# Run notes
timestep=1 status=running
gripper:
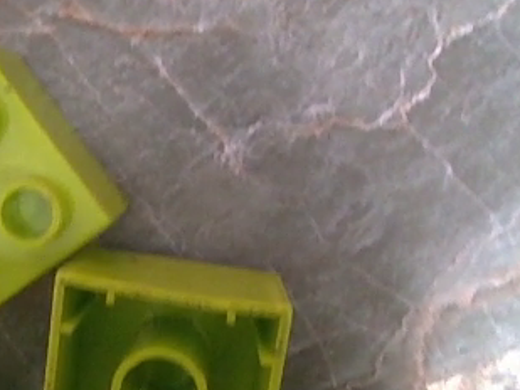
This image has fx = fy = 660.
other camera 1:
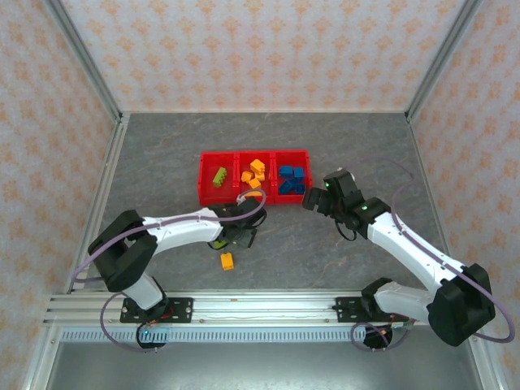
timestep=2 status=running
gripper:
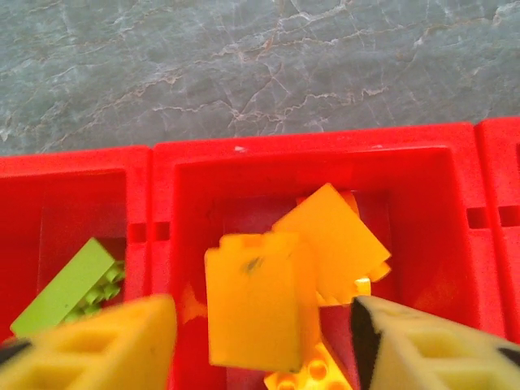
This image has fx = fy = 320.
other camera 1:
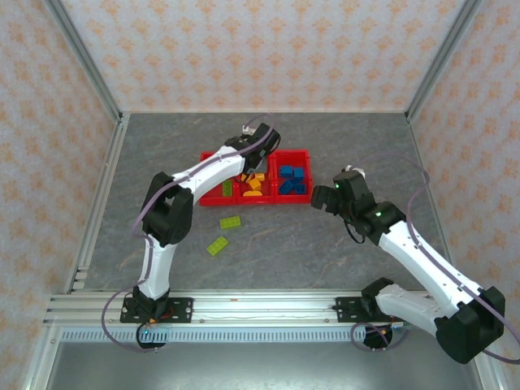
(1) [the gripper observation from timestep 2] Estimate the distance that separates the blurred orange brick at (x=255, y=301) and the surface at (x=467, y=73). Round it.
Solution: 0.19 meters
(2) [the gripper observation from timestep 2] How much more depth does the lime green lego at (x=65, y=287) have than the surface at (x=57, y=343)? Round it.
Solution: 0.10 meters
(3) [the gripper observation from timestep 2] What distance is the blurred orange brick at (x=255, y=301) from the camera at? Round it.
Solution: 0.11 meters
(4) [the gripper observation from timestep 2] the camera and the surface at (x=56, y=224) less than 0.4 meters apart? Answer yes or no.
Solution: yes
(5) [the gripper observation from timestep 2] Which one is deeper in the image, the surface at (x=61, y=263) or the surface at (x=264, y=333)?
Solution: the surface at (x=61, y=263)
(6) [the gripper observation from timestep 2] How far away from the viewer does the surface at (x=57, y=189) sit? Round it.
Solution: 0.15 meters
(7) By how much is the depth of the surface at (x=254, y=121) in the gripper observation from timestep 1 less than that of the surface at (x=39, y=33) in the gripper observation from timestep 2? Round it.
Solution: 0.13 meters
